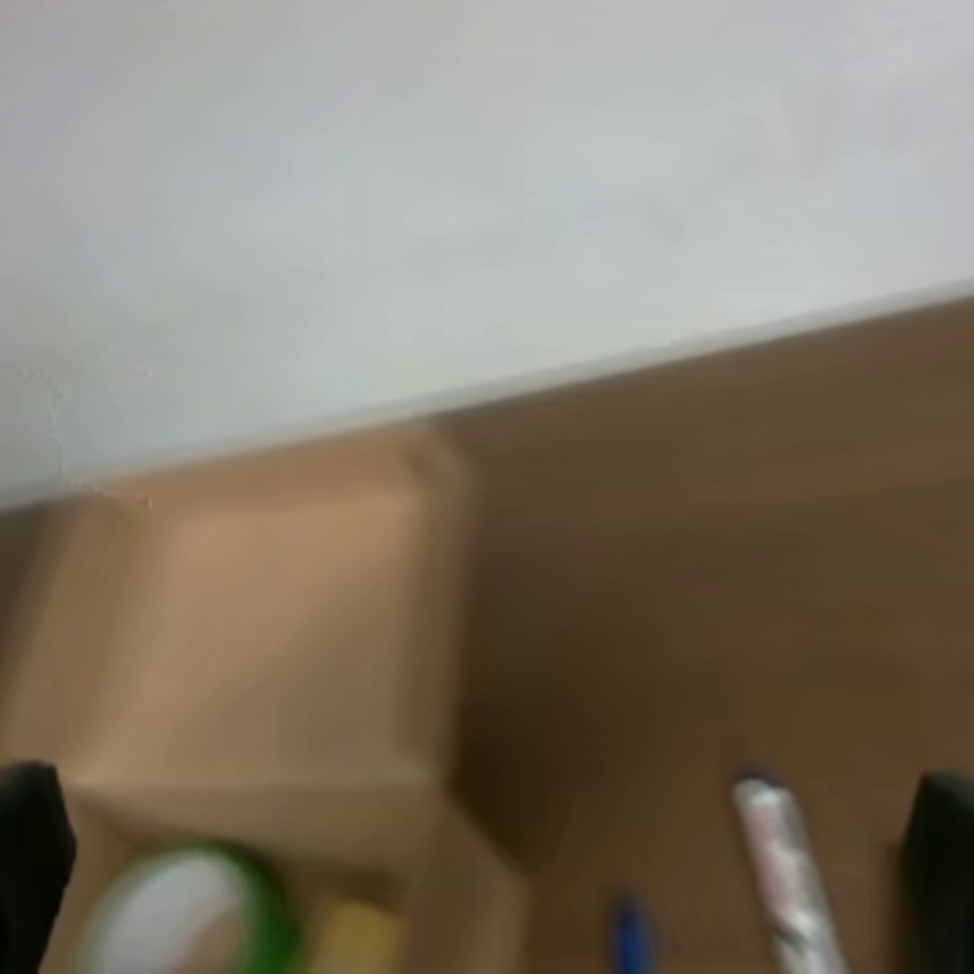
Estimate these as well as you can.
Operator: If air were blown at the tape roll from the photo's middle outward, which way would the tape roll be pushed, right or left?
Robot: left
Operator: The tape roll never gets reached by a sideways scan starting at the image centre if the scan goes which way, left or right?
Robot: right
